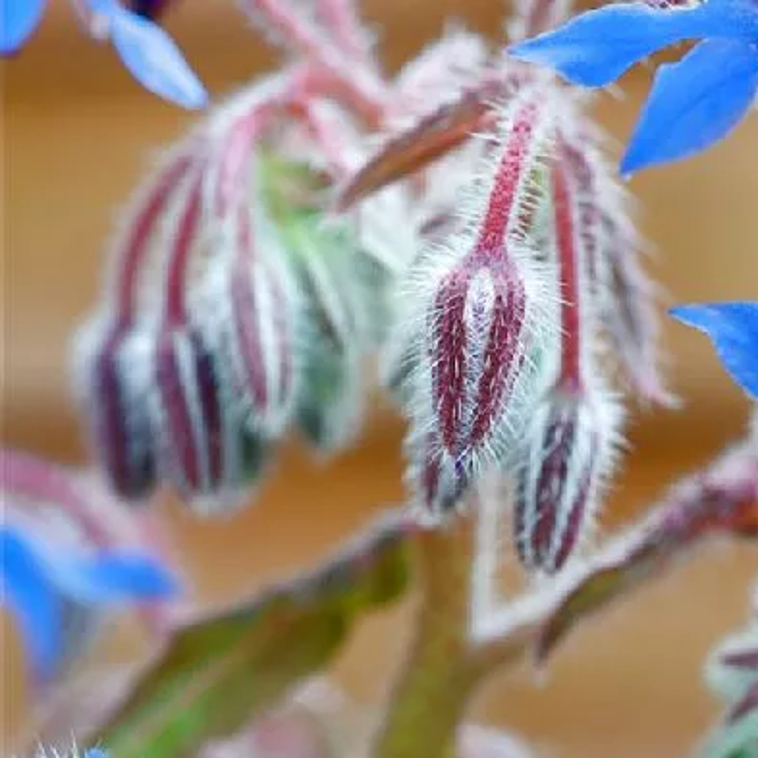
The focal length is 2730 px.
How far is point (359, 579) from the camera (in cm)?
16.6
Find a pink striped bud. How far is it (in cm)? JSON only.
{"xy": [479, 317], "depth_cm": 13.4}
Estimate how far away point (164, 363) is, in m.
0.16
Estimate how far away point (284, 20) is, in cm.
15.8
